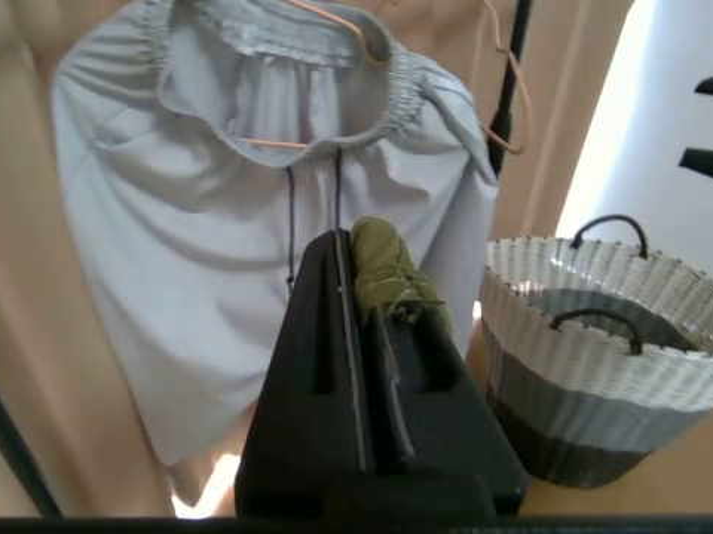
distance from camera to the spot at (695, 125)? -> 50.5 inches
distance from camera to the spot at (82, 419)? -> 30.4 inches
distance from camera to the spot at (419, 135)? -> 16.3 inches
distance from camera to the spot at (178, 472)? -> 37.7 inches
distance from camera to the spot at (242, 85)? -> 17.6 inches
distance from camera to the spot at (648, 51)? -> 50.8 inches
